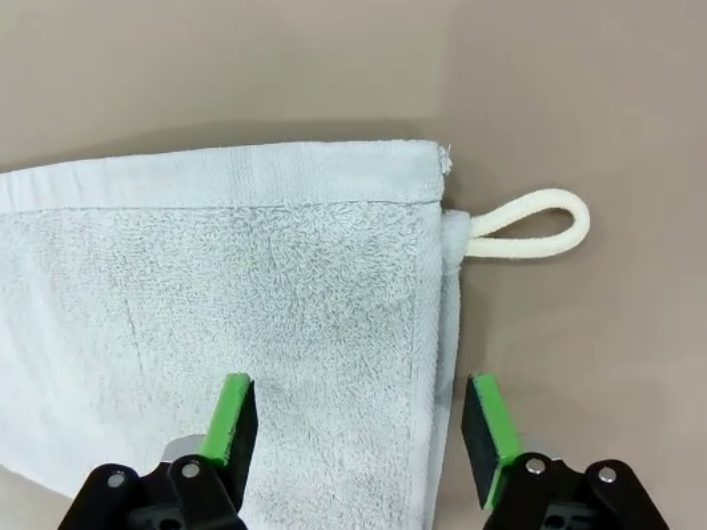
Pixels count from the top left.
Seen from the camera, pixel (686, 278) lies at a depth of 0.132 m.
Between pixel (675, 111) and pixel (589, 445), the one lying at greater depth is pixel (589, 445).
In this image, the depth of pixel (92, 213) is roughly 0.165 m.
